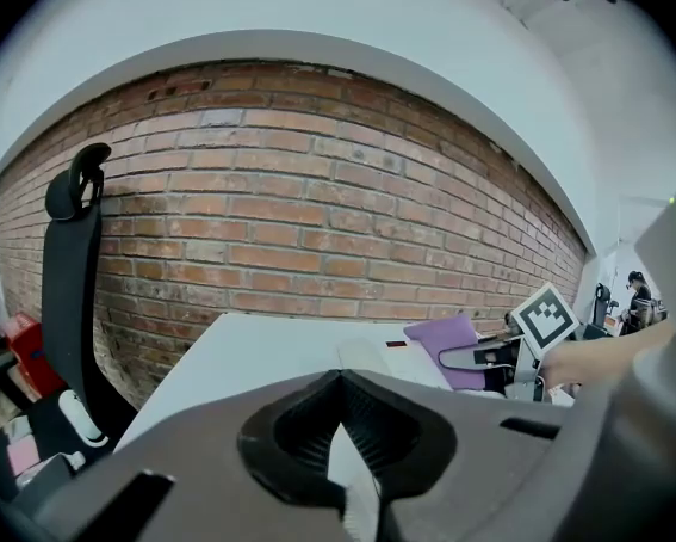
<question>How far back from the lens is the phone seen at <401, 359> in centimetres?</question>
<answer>About 24.4cm.</answer>
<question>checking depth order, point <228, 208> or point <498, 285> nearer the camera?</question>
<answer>Point <228, 208>.</answer>
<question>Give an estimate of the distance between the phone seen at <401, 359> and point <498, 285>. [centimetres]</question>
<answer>About 70.0cm.</answer>
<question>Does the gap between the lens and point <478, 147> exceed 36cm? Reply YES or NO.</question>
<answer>YES.</answer>
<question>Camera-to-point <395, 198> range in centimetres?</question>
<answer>About 46.4cm.</answer>
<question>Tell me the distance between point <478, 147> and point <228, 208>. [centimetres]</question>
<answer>About 82.4cm.</answer>
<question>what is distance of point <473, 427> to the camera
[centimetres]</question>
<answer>About 4.0cm.</answer>
